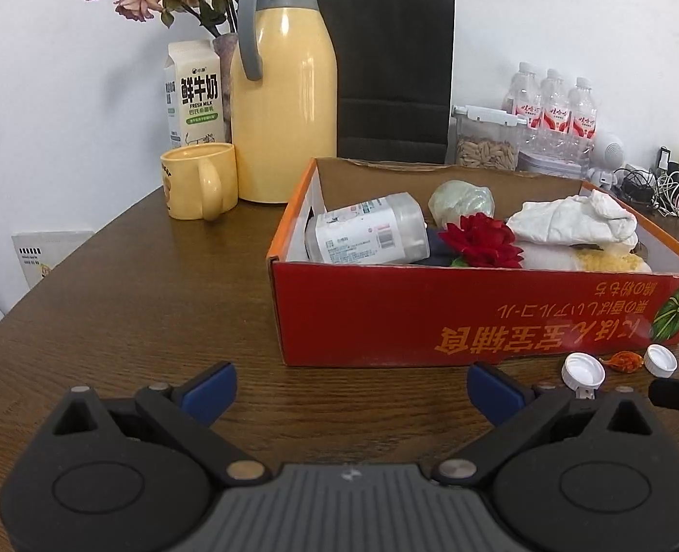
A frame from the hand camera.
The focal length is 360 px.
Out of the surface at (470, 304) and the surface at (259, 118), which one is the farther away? The surface at (259, 118)
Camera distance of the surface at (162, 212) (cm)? Approx. 43.2 cm
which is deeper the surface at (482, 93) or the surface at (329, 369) The surface at (482, 93)
